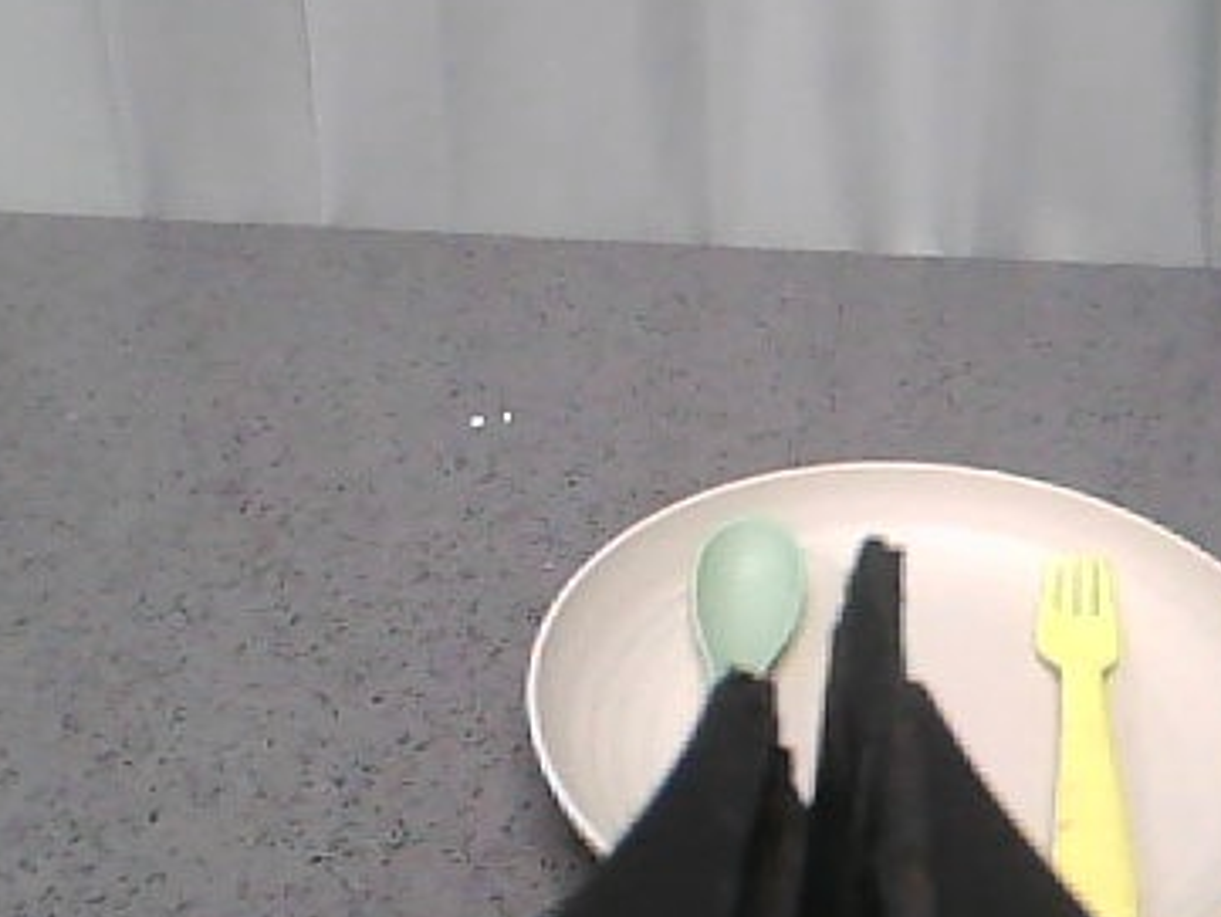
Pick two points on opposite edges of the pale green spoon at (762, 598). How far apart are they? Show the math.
Real size ≈ 3.4 cm
Opposite edges: (691, 598), (803, 598)
Apparent size = 803 − 691 = 112 px
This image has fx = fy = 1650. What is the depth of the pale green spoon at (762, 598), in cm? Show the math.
Distance from the camera = focal length × real size ÷ apparent size = 1650 × 3.4 ÷ 112 = 50.1 cm
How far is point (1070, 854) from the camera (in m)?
0.43
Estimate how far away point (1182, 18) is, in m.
0.75
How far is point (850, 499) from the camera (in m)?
0.56
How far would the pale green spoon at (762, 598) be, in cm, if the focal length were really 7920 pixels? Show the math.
Distance from the camera = focal length × real size ÷ apparent size = 7920 × 3.4 ÷ 112 = 240.4 cm
